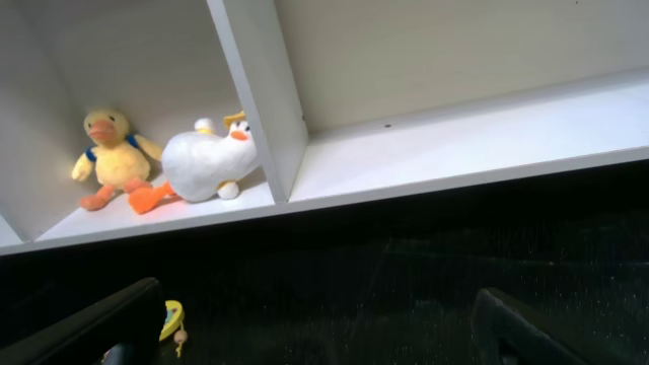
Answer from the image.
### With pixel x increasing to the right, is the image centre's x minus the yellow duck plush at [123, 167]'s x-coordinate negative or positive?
Positive.

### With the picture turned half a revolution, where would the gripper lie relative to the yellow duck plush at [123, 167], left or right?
Left.

